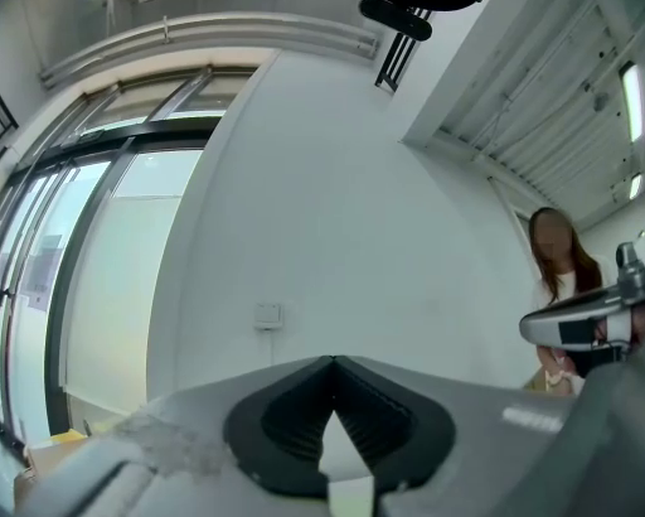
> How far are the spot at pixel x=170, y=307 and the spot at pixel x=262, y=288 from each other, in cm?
roughly 29.6 centimeters
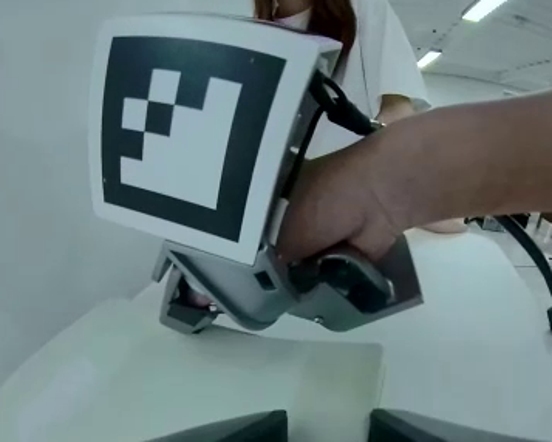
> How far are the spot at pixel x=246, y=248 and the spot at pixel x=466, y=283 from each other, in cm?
roughly 30.1 centimeters
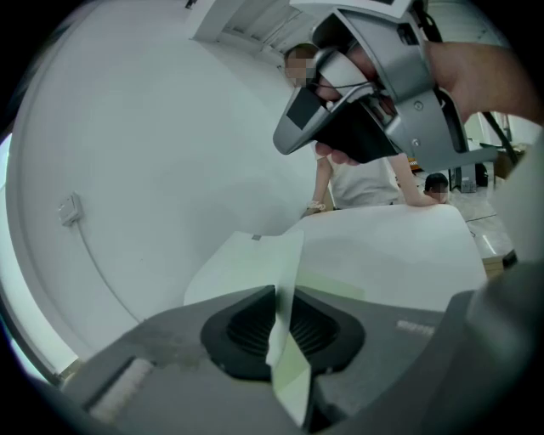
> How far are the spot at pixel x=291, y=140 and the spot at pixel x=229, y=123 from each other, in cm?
roughly 70.5 centimeters
